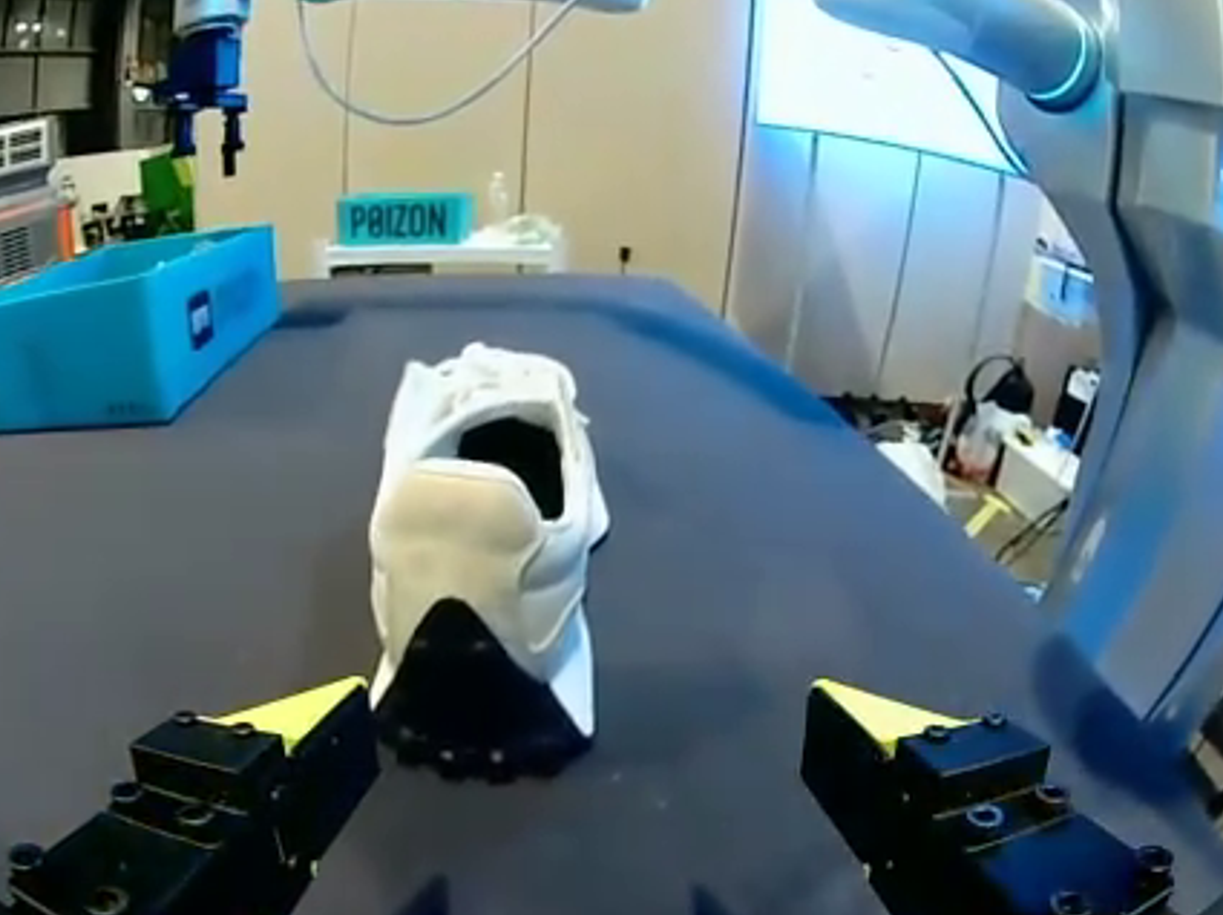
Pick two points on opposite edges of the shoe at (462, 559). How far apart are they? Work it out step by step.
Physical size ~ 7.5 cm
Endpoints: (370, 553), (588, 569)
Size in pixels = sqrt((588 - 370)**2 + (569 - 553)**2) = 219 px
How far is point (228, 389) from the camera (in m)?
0.536
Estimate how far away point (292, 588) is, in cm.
29.7
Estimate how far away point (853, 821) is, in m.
0.082
